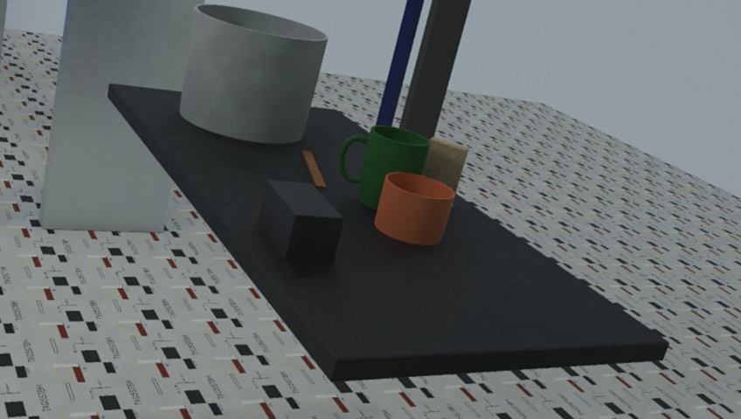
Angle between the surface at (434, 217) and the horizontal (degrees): 89
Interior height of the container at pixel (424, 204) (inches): 3
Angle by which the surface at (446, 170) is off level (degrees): 90
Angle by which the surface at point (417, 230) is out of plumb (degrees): 1
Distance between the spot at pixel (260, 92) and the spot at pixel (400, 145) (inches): 13
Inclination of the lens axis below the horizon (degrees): 18
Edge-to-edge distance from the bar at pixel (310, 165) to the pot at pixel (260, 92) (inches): 2
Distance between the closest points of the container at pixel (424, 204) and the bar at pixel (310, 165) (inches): 5
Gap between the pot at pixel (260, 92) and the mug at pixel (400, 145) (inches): 9
